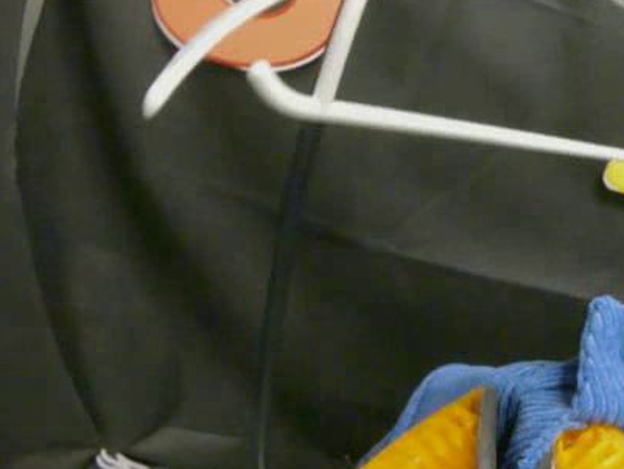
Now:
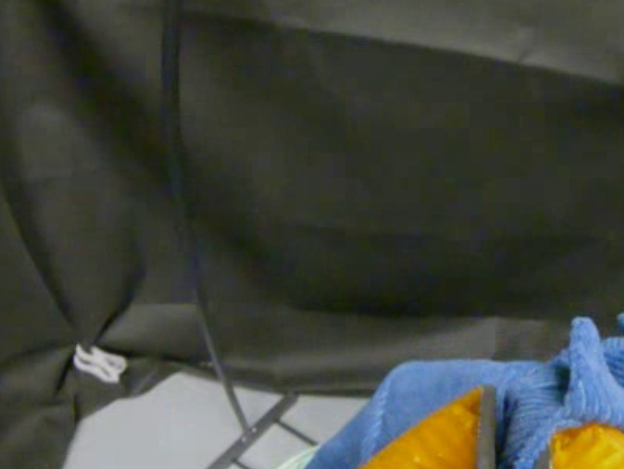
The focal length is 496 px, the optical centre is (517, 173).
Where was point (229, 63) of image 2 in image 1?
[308, 262]
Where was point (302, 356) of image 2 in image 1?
out of view
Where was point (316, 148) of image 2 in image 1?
[385, 348]
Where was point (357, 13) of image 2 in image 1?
[447, 237]
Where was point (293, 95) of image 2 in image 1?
[370, 302]
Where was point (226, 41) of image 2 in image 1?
[307, 242]
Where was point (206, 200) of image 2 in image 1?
[262, 371]
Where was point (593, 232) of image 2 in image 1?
out of view
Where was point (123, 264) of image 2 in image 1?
[160, 397]
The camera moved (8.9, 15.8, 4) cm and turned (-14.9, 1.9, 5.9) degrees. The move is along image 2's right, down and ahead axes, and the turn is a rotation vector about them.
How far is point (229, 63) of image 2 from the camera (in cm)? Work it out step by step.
Same point in image 1: (308, 262)
Lens distortion: too large to triangulate
Depth ≈ 52.9 cm
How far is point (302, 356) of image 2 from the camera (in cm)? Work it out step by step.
Same point in image 1: out of view, so can't triangulate
Depth ≈ 90.3 cm
